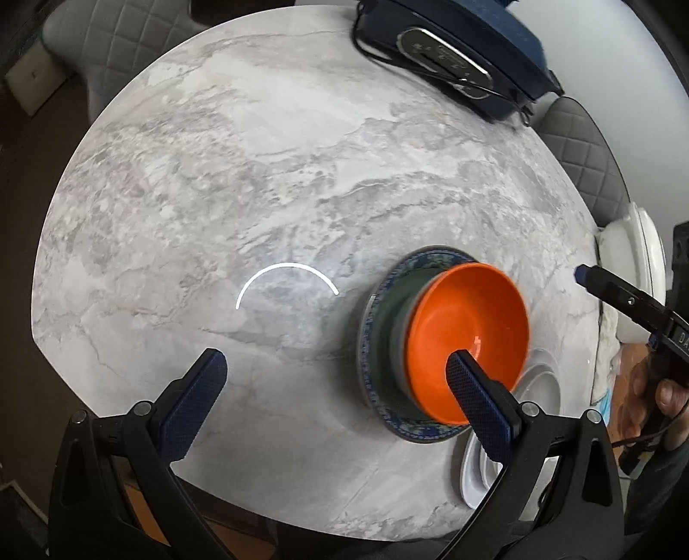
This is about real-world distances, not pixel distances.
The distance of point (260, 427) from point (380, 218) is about 203 millimeters.
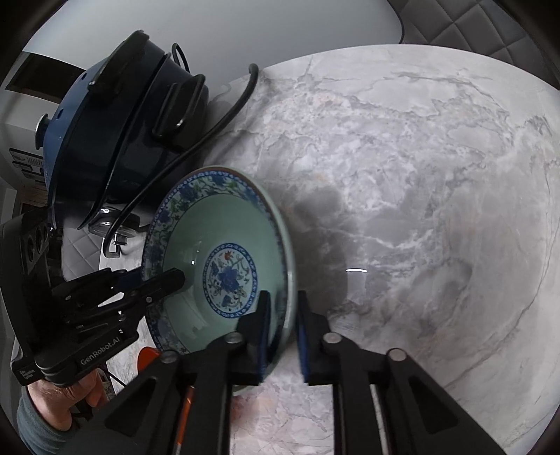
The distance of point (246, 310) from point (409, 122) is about 179 millimeters.
